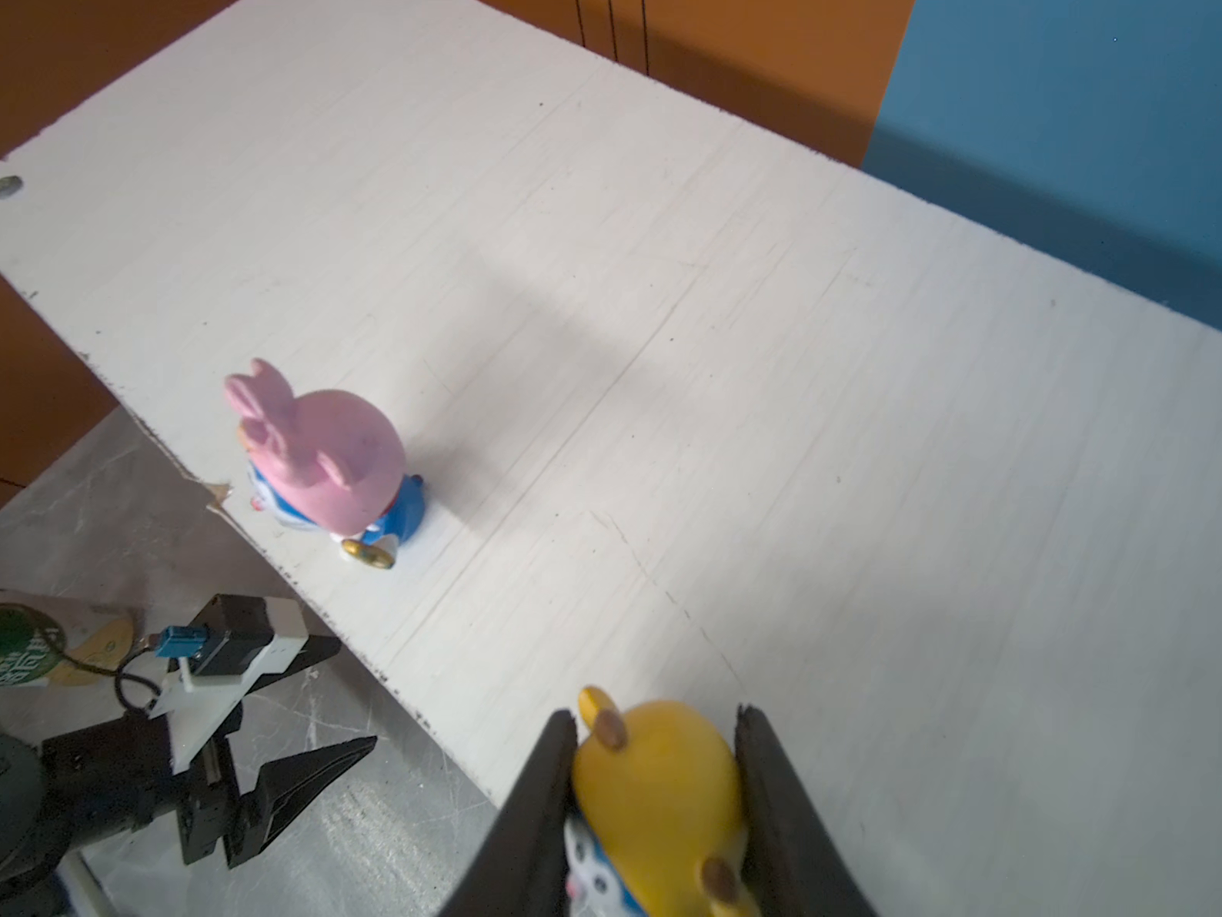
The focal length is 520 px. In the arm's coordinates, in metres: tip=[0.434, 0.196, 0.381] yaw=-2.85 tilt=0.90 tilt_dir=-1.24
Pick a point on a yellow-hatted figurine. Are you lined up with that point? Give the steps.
Yellow-hatted figurine: at (659, 784)
Spot straight below the gripper: (661, 739)
Offset right in the picture ≈ 0.001 m
Offset up in the picture ≈ -0.004 m
Picture right, in the arm's axes = (cos(yaw), sin(yaw)) = (cos(-2.85), sin(-2.85)) = (-0.958, -0.287)
Picture up, in the arm's axes = (-sin(yaw), cos(yaw)) = (0.287, -0.958)
Move = offset right * picture right + offset up * picture up = 0.001 * (-0.958, -0.287) + (-0.004) * (0.287, -0.958) = (-0.002, 0.004) m
Goal = tip + move = (0.434, 0.196) + (-0.002, 0.004) = (0.432, 0.200) m
Length of the move = sqrt((-0.002)^2 + 0.004^2) = 0.004 m
Lined up (within 0.02 m)? 0.004 < 0.02, so yes
